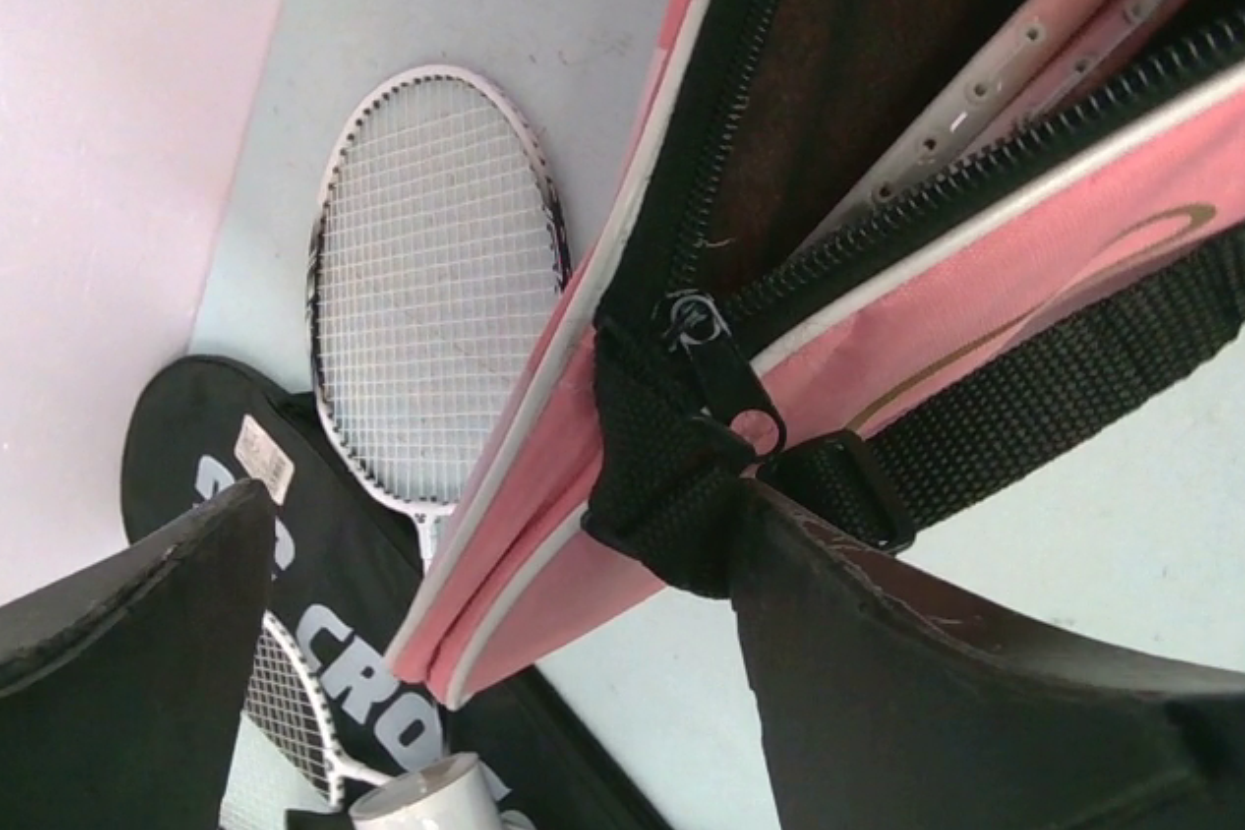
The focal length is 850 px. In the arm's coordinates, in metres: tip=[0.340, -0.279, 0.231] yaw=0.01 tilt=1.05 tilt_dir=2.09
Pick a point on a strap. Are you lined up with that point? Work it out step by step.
Strap: pixel (1126, 349)
Going straight down, the gripper lands at: (500, 492)
Error right in the picture: about 0.086 m
Error up in the picture: about 0.024 m
Picture right, in the arm's axes = (cos(yaw), sin(yaw)) = (cos(0.01), sin(0.01)) = (1.000, 0.010)
Picture up, in the arm's axes = (-sin(yaw), cos(yaw)) = (-0.010, 1.000)
Move = error right * picture right + error up * picture up = 0.086 * (1.000, 0.010) + 0.024 * (-0.010, 1.000) = (0.086, 0.025) m
Target = tip + move = (0.340, -0.279) + (0.086, 0.025) = (0.426, -0.254) m
Length of the move = sqrt(0.086^2 + 0.025^2) = 0.090 m
Lined up (within 0.02 m)? 0.090 >= 0.02, so no
